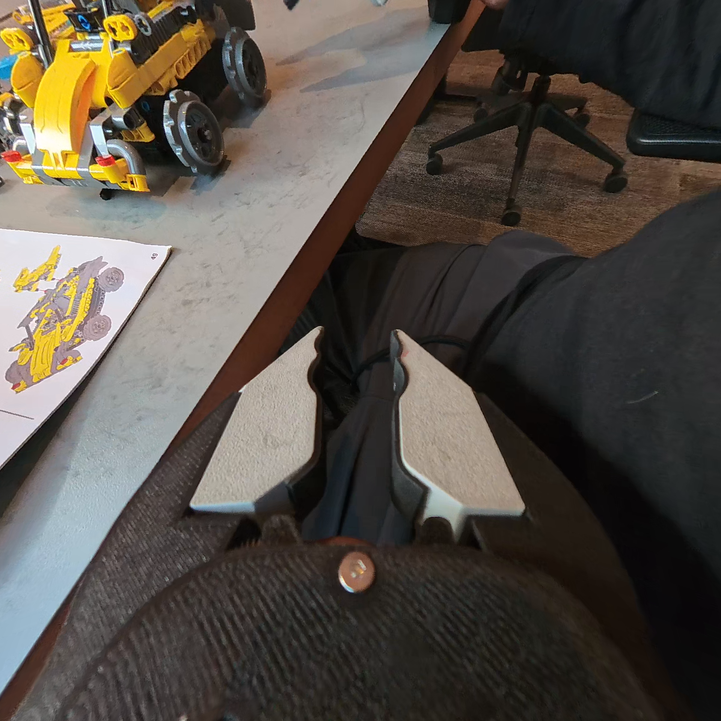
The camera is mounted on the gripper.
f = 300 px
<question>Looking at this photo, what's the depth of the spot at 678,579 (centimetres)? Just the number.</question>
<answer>7.9</answer>
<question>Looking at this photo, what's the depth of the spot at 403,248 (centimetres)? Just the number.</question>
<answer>32.6</answer>
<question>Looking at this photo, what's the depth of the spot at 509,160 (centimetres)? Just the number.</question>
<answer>118.7</answer>
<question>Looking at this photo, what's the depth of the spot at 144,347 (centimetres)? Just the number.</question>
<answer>13.9</answer>
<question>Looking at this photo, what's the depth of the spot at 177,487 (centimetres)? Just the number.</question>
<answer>6.7</answer>
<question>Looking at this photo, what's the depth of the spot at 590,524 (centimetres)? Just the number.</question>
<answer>6.0</answer>
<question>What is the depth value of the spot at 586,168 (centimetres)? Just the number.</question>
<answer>113.3</answer>
